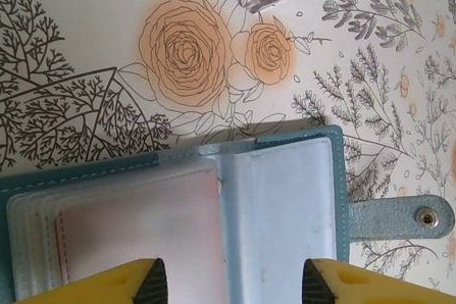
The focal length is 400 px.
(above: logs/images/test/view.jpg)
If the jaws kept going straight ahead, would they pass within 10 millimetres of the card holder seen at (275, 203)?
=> no
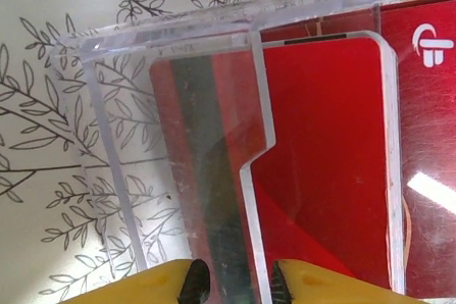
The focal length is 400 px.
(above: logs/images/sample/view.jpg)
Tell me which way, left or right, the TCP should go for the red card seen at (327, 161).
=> right
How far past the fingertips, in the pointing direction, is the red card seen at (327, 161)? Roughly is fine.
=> approx. 5 millimetres
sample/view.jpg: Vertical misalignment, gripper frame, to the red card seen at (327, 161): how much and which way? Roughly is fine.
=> 28 millimetres up
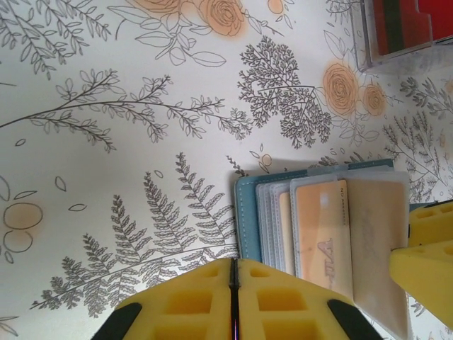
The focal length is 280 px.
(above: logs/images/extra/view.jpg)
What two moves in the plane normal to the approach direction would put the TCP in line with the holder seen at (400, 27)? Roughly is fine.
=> 128 millimetres to the right, then 79 millimetres up
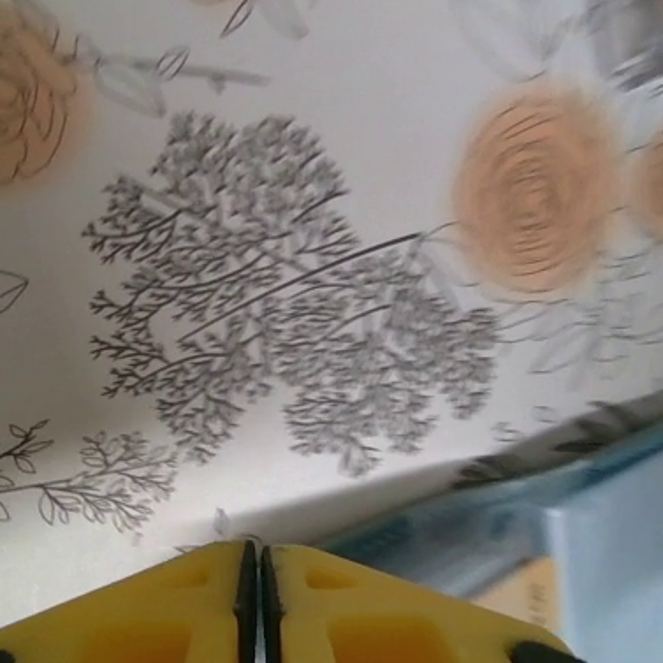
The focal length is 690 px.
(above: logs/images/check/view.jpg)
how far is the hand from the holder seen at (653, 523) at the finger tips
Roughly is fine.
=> approx. 109 millimetres
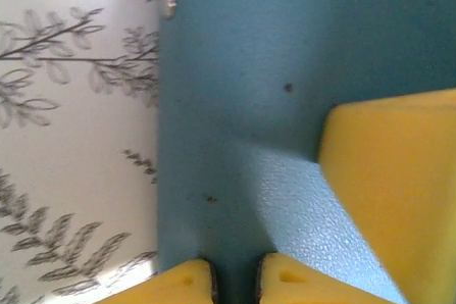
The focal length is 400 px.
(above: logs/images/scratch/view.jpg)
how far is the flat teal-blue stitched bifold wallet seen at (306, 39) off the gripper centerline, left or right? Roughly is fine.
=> 14 millimetres to the right
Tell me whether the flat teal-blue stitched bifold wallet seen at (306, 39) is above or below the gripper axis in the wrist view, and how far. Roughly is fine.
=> 54 millimetres up
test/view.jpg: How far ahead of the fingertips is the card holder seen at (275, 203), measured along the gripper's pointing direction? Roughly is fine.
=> approx. 60 millimetres
